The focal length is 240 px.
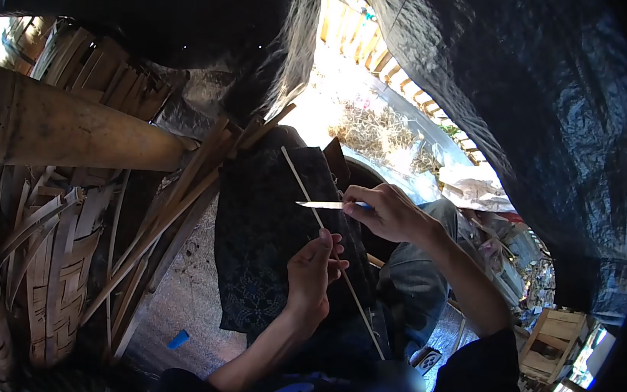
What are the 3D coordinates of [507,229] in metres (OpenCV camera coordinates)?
(1.297, 0.251, 1.164)

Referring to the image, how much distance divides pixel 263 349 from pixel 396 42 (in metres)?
0.738

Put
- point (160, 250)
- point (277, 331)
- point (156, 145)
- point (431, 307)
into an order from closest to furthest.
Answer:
point (277, 331)
point (156, 145)
point (431, 307)
point (160, 250)

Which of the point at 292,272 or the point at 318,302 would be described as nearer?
the point at 318,302

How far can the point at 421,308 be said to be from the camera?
387 mm

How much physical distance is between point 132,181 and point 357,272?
558 millimetres

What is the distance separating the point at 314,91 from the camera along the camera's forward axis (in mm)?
1051

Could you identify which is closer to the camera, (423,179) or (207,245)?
(207,245)

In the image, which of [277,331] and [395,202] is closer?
[277,331]

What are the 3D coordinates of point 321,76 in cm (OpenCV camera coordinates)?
(4.9, -58.2, 104.8)

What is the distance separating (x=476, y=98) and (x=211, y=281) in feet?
2.536

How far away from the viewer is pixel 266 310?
338 millimetres

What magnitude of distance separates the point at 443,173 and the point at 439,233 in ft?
2.962

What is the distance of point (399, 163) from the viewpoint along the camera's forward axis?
109.4 centimetres

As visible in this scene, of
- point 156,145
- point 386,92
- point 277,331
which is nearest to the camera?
point 277,331

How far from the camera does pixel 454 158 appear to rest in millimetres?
1109

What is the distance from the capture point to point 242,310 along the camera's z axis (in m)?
0.343

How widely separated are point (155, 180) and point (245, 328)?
0.429 meters

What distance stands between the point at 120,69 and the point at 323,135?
887 mm

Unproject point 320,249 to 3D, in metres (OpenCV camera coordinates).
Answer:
(0.011, 0.072, 0.315)

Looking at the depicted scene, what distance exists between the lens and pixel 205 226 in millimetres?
476

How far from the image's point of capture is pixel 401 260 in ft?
1.624

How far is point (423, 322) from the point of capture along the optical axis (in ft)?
1.224
